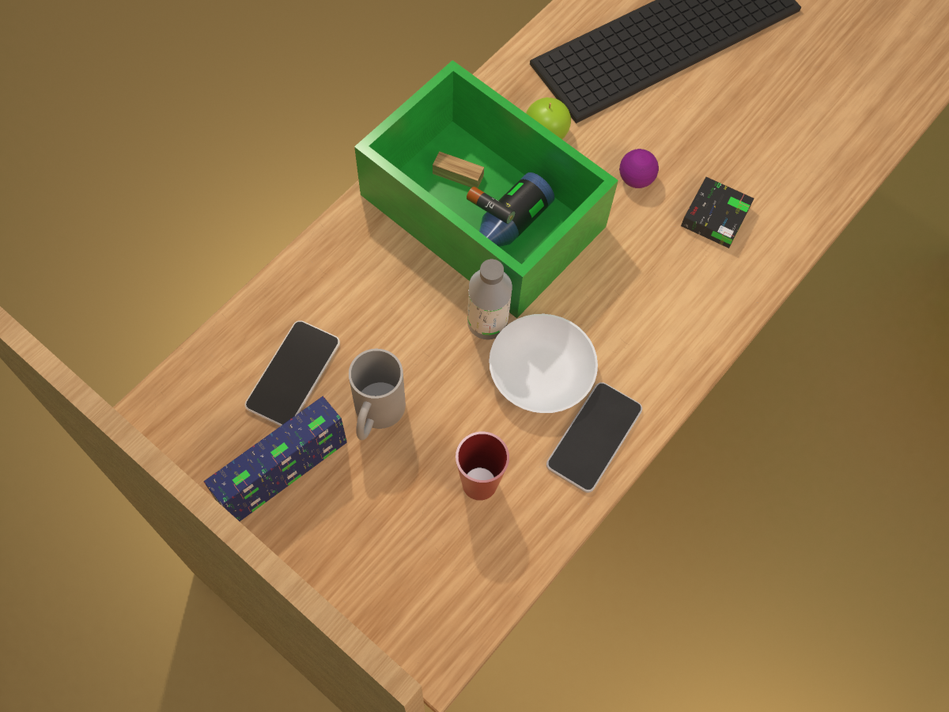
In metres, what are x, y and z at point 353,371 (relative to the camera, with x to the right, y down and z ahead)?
(-0.153, 0.020, 1.377)

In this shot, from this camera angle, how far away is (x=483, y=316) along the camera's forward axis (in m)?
1.433

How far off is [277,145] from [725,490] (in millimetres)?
1285

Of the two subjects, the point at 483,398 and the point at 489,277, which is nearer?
the point at 489,277

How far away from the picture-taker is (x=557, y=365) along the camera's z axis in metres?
1.480

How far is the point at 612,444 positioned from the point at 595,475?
50 mm

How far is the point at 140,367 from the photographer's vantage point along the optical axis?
231.3 cm

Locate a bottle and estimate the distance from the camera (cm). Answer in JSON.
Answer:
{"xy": [489, 300], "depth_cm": 139.8}

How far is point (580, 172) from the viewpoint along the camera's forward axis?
149.6 cm

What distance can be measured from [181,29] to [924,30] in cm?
174.9

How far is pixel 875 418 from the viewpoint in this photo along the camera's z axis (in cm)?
231.0

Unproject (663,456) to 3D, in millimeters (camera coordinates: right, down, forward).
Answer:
(394, 208, 2262)

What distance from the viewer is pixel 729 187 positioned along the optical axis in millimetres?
1580

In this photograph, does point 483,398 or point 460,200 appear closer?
point 483,398

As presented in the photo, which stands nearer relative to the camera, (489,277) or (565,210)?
(489,277)

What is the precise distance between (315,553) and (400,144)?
23.16 inches

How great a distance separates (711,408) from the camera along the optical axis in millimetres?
2309

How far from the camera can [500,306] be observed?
141.3 cm
